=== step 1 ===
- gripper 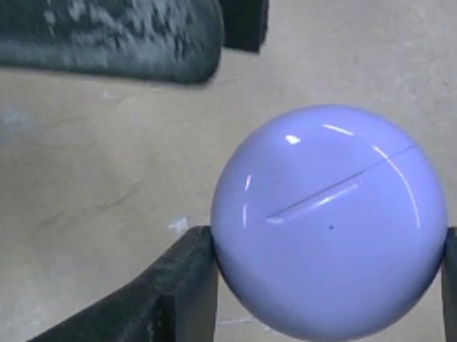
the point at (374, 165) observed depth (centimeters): 13.1
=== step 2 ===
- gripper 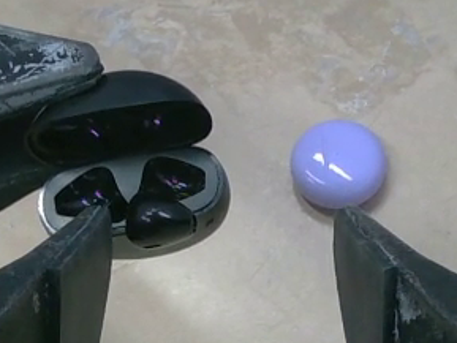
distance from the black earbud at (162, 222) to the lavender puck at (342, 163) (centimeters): 18.1
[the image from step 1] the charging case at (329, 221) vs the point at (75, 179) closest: charging case at (329, 221)
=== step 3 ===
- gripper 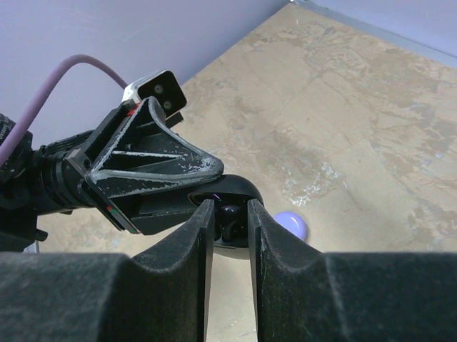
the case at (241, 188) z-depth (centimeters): 15.3
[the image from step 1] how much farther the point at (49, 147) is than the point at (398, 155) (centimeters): 16.0
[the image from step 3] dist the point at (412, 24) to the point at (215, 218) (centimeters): 47.9
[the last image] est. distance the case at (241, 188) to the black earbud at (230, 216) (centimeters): 1.7
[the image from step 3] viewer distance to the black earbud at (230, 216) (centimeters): 15.6
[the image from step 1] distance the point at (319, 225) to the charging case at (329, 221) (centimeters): 0.2
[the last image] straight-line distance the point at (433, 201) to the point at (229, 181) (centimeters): 27.6
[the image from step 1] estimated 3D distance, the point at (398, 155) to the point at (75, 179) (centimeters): 18.0
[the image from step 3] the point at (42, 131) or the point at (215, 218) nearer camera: point at (215, 218)
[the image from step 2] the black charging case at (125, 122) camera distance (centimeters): 15.6
